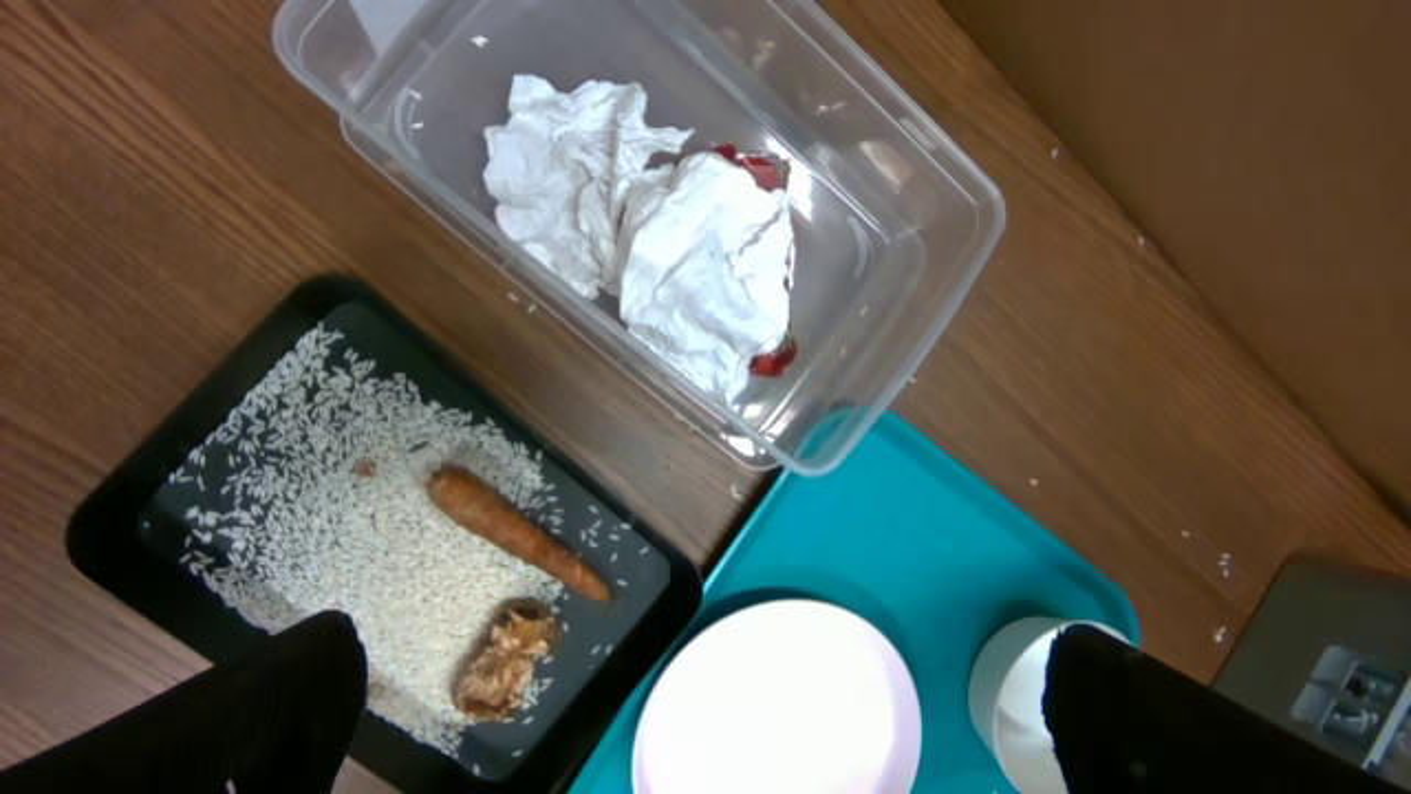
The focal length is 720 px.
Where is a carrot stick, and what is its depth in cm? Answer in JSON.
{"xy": [468, 499], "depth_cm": 38.4}
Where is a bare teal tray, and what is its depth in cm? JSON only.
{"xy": [894, 539], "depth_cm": 47.4}
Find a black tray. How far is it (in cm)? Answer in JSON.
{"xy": [128, 530], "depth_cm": 36.3}
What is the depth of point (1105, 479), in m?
0.519
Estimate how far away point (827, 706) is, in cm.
45.8
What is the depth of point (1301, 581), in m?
0.542
